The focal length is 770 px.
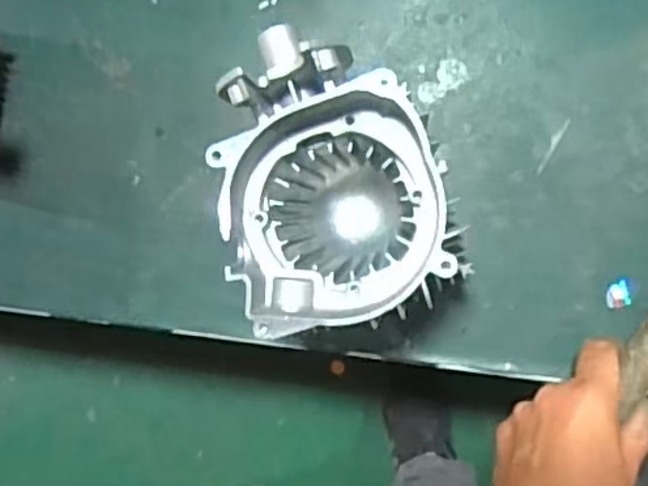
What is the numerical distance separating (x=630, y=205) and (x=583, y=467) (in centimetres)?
20.2

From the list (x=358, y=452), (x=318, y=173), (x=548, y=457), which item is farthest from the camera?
(x=358, y=452)

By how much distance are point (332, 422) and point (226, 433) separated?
18.0 cm

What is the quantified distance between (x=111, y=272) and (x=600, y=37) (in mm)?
408

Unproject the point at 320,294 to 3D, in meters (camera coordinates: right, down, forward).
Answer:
(-0.001, 0.027, 0.417)

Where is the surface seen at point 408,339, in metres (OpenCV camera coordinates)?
(0.064, 0.071, 0.579)

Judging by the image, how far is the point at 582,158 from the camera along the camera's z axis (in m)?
0.557

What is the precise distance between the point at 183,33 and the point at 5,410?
1.019 metres

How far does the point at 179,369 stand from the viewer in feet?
4.337

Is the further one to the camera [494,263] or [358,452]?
[358,452]

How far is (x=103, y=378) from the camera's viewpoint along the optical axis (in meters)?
1.344

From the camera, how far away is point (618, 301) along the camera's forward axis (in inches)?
21.83

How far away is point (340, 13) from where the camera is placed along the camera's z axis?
57.7 cm

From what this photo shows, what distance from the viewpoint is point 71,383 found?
4.431 feet

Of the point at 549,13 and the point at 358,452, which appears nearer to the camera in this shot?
the point at 549,13

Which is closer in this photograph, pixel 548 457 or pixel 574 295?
pixel 548 457

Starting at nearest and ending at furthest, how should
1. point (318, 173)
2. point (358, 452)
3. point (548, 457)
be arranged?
point (548, 457) → point (318, 173) → point (358, 452)

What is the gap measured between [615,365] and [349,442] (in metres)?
0.886

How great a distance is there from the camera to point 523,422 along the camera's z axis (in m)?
0.500

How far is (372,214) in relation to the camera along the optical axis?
0.558 meters

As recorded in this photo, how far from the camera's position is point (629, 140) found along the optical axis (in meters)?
0.552

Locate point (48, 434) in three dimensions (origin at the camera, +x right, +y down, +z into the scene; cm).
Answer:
(-48.0, 33.4, 136.9)

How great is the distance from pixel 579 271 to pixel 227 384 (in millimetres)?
850
